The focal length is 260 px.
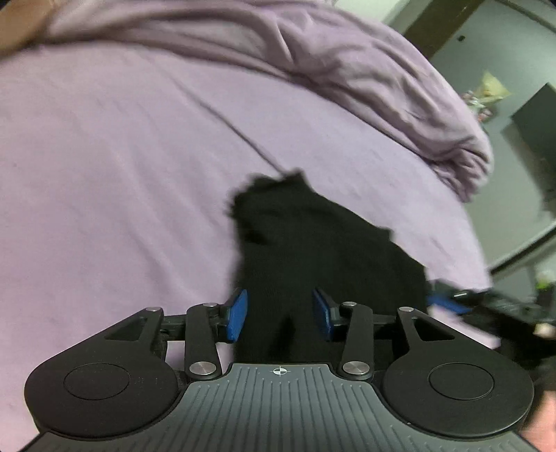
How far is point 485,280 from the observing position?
475 mm

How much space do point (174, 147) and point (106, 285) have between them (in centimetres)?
17.6

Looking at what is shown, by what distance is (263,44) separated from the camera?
42.4 centimetres

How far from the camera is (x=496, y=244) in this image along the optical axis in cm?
146.2

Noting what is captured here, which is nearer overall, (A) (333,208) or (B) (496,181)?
(A) (333,208)

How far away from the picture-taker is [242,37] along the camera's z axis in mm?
405

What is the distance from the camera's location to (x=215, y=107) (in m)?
0.346

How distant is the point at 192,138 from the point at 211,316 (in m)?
0.260

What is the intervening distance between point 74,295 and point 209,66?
442 millimetres

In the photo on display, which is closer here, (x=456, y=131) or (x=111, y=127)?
(x=111, y=127)

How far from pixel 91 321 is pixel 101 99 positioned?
0.288 metres

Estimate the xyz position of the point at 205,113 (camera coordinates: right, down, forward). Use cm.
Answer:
(-10.3, -16.5, 33.1)

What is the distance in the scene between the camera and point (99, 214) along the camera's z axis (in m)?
0.198

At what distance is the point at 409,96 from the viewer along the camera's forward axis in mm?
531

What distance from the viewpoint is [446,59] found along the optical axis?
2.044 m

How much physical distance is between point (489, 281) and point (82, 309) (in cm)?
76.2

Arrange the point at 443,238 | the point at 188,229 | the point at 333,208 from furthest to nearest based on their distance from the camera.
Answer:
the point at 443,238 > the point at 333,208 > the point at 188,229

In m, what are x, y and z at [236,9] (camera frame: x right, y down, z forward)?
(-0.082, -0.428, 0.361)

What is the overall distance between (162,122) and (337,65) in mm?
394

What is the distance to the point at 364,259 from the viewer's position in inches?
11.47

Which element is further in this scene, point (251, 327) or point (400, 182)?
point (400, 182)

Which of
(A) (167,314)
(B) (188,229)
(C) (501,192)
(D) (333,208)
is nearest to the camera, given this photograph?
(A) (167,314)

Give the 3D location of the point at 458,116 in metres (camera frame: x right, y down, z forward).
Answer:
(0.487, -0.309, 0.533)
